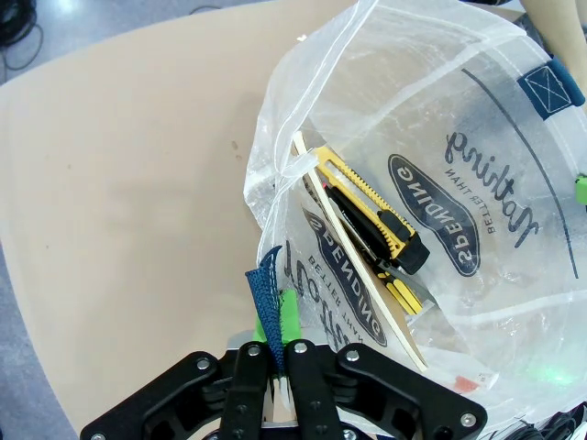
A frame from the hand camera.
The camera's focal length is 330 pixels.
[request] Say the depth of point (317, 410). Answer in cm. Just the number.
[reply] 7.7
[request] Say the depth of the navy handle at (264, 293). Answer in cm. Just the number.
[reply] 12.4
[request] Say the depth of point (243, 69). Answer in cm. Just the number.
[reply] 34.0
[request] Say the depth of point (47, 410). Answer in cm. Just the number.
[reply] 119.0
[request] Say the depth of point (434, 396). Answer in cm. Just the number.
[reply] 8.0
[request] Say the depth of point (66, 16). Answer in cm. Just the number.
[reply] 102.6
